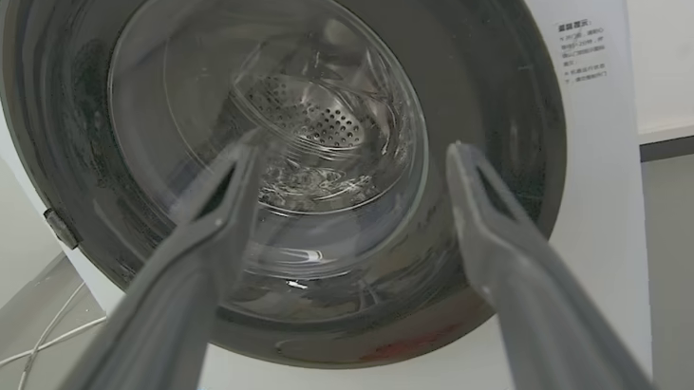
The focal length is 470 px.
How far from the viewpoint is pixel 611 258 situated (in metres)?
0.43

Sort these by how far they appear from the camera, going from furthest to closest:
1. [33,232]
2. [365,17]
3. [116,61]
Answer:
[33,232] → [116,61] → [365,17]

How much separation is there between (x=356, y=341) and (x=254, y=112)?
253mm

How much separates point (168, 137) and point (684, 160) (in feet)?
3.28

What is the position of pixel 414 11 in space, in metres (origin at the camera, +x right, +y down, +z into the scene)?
(0.046, -0.126, 0.308)

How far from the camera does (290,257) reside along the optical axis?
0.52 metres

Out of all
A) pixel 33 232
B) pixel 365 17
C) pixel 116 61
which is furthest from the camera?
pixel 33 232

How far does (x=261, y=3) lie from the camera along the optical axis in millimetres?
374

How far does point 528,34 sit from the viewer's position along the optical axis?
0.28m

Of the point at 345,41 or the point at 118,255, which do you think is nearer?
the point at 345,41

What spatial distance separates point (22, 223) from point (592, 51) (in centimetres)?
146.9

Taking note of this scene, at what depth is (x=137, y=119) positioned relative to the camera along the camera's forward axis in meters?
0.46

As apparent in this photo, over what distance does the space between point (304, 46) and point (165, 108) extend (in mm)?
168

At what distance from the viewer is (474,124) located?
346 mm

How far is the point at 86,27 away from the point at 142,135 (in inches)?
4.77

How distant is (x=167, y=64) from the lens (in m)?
0.44

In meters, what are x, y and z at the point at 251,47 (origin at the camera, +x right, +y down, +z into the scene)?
(-0.090, -0.136, 0.418)

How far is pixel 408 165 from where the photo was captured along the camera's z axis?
42.2cm

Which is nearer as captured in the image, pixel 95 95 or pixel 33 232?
pixel 95 95

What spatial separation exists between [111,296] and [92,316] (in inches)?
28.00

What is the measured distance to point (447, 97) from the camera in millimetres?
344

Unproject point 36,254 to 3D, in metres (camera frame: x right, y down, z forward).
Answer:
(-0.889, 0.170, 1.349)
